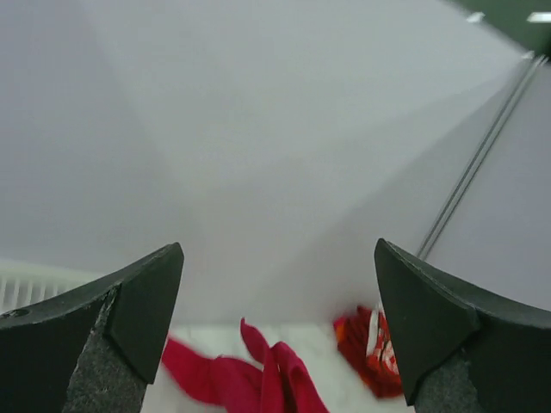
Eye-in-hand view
| depth of the surface at (471, 65) (centimetres) | 80.2 |
| 3D distance between the surface at (85, 204) and the surface at (453, 186) (centimetres) | 96.1 |
| depth order the surface at (266, 188) vs the surface at (85, 204) - farther | surface at (266, 188) |
